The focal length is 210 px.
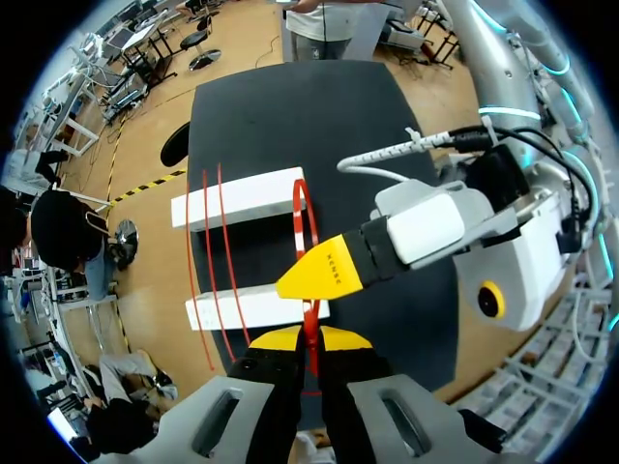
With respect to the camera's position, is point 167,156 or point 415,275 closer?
point 415,275

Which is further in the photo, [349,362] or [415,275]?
[415,275]

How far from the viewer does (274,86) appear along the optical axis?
0.491 metres

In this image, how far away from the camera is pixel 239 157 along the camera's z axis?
47.0 cm

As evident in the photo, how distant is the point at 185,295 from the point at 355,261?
147.7cm

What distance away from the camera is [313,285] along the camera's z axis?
96 millimetres

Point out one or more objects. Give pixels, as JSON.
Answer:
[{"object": "red tie", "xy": [309, 314]}]

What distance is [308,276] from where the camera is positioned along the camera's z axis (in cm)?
9.7

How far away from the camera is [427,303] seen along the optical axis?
475 mm

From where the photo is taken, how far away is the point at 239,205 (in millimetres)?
354

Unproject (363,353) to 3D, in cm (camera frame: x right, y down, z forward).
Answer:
(2.0, 4.6, 7.1)

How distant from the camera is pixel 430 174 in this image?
0.500 metres

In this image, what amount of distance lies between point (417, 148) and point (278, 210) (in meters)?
0.329

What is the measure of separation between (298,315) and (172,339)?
1.477m

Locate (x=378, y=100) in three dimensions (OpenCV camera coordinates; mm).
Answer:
(201, -433, 509)

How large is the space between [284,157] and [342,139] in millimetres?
159

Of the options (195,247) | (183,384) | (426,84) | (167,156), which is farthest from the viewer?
(426,84)

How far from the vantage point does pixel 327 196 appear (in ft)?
1.567
